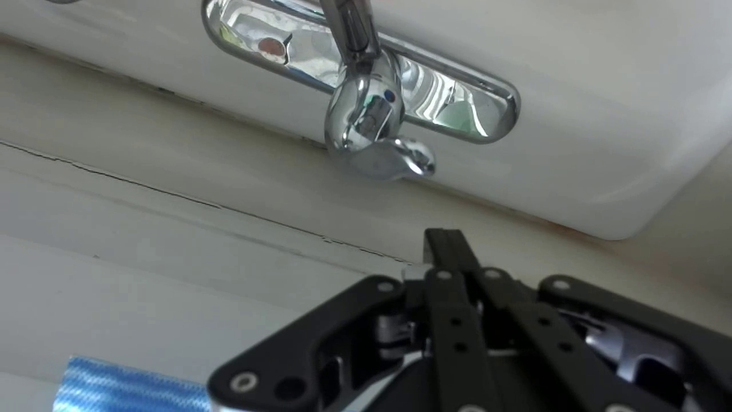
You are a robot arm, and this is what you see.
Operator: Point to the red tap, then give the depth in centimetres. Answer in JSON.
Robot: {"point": null, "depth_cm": null}
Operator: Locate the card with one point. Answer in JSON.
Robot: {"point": null}
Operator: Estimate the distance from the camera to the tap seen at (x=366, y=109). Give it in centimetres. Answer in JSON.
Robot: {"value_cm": 23.3}
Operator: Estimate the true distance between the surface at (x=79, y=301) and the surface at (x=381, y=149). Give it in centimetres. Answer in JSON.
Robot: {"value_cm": 19.9}
